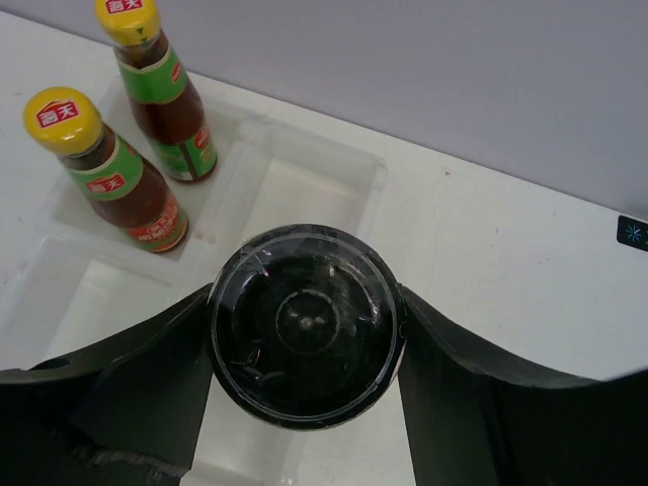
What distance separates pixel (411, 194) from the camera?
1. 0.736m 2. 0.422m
2.
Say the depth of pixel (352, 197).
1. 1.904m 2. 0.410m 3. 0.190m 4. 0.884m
2.
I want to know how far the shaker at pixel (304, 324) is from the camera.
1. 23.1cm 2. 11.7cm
2.
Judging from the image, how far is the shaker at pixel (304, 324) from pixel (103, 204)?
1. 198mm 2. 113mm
1.
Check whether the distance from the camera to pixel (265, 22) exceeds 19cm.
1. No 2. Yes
2.
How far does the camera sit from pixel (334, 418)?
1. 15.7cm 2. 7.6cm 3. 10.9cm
3.
